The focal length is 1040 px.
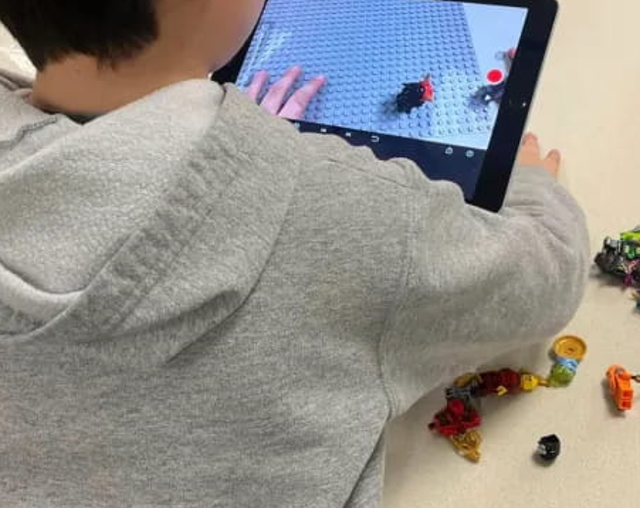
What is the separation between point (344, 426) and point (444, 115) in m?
0.31

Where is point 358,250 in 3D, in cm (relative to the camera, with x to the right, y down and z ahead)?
(2, 0, 58)

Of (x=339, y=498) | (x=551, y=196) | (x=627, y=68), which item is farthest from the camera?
(x=627, y=68)

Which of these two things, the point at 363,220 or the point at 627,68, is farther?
the point at 627,68

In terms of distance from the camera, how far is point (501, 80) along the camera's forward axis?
32.5 inches

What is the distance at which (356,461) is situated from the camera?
640mm

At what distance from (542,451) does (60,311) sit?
36 centimetres

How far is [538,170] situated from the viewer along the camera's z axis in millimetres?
810

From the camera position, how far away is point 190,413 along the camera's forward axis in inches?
22.6

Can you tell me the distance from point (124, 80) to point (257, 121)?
14 cm

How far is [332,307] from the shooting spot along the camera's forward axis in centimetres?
59

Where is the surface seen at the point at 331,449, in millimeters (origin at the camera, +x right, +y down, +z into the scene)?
(6, 113, 622)

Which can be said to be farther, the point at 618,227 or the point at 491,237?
the point at 618,227

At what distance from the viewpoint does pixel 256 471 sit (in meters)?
0.60

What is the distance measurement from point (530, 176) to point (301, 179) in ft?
0.92

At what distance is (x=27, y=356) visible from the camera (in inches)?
22.1

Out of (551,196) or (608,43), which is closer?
(551,196)

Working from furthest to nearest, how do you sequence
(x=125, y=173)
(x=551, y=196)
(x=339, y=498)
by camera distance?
(x=551, y=196)
(x=339, y=498)
(x=125, y=173)

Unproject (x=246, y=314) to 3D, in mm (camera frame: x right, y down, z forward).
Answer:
(-40, 32, 571)

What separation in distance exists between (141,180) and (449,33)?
16.4 inches

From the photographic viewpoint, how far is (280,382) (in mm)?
590

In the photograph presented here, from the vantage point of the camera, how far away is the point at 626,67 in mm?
1042

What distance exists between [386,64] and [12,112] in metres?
0.37
